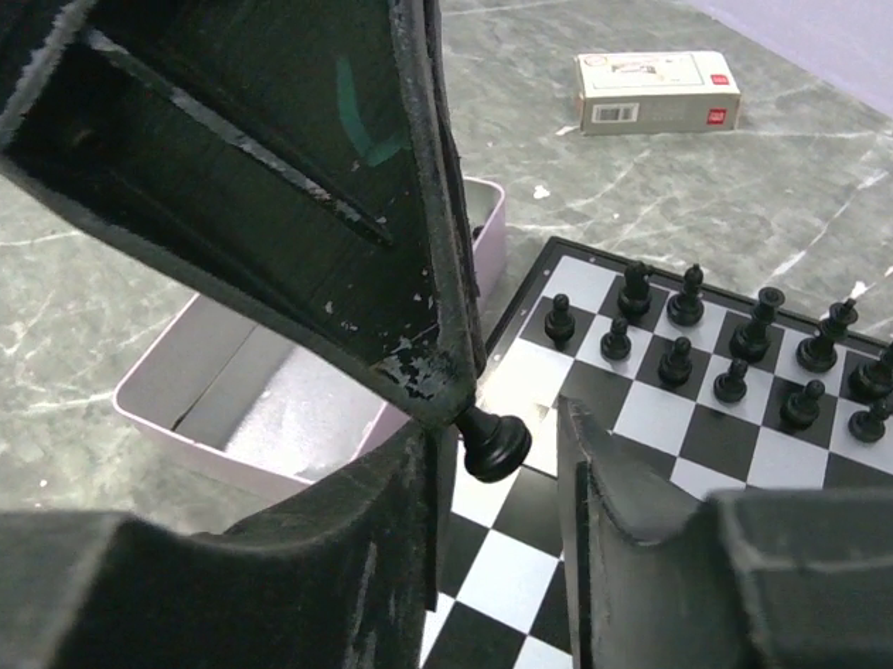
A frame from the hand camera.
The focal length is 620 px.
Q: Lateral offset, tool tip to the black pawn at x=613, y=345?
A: Right by 4.7 centimetres
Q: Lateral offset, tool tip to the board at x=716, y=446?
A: Right by 9.2 centimetres
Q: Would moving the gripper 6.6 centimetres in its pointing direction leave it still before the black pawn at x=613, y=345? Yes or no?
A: Yes
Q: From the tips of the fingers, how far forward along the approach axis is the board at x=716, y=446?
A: 6.3 centimetres
